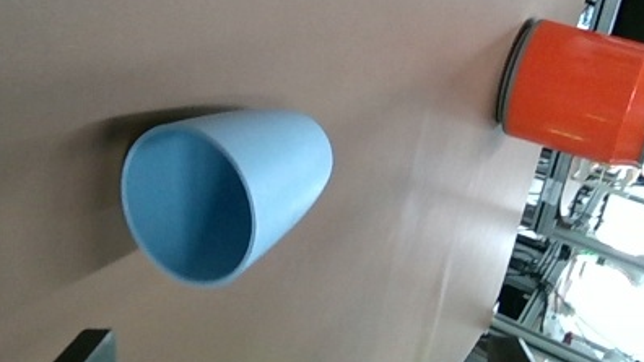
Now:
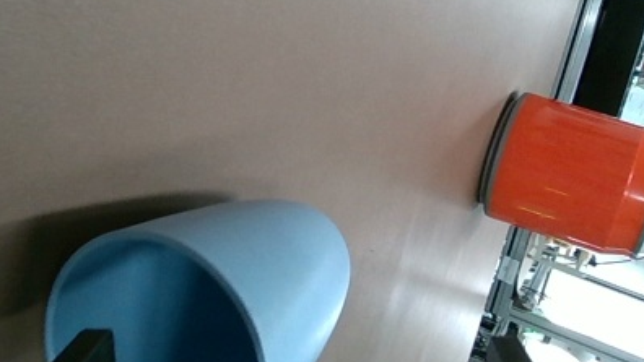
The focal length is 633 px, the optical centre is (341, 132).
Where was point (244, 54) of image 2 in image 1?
[245, 4]
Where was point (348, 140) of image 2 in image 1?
[346, 66]
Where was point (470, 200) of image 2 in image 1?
[488, 120]
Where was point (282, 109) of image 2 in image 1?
[281, 43]
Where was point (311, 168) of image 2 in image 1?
[313, 89]
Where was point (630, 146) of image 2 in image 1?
[633, 65]
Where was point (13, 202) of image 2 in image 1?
[93, 109]
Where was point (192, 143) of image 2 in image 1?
[210, 70]
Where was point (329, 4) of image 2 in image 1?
out of view
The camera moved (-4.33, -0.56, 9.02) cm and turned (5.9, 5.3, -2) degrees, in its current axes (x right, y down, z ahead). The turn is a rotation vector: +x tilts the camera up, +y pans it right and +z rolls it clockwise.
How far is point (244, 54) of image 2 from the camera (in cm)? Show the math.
In image 1: (245, 4)
Lens distortion: small
Without the rotation = (245, 4) rotated by (-5.9, -5.3, 2) degrees = (189, 65)
Shift in x = 189 − 244 = -55 px
Pixels from centre = 189 − 341 = -152 px
Depth = (focal length × move right − pixels from centre × move ahead) ÷ shift = (633 × (-4.33) − (-152) × 9.02) ÷ (-55) = (-2740.89 − (-1371.04)) ÷ (-55) = -1369.85 ÷ (-55) = 24.9 cm
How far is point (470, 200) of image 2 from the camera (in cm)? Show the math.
In image 1: (488, 120)
Lens distortion: small
Without the rotation = (488, 120) rotated by (-5.9, -5.3, 2) degrees = (427, 189)
Shift in x = 427 − 470 = -43 px
Pixels from centre = 427 − 341 = 86 px
Depth = (focal length × move right − pixels from centre × move ahead) ÷ shift = (633 × (-4.33) − 86 × 9.02) ÷ (-43) = (-2740.89 − 775.72) ÷ (-43) = -3516.61 ÷ (-43) = 81.8 cm
